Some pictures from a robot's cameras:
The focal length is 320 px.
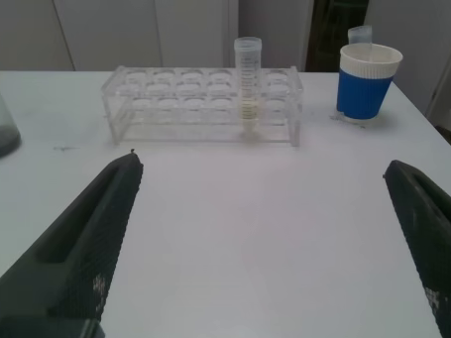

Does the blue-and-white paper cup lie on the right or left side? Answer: right
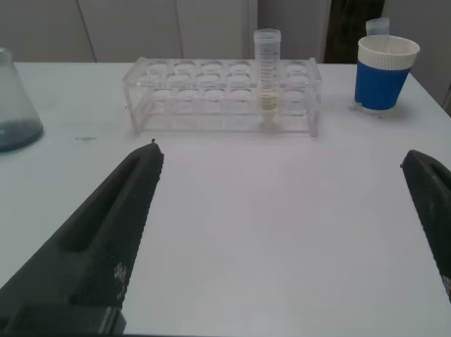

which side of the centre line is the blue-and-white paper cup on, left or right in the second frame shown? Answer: right
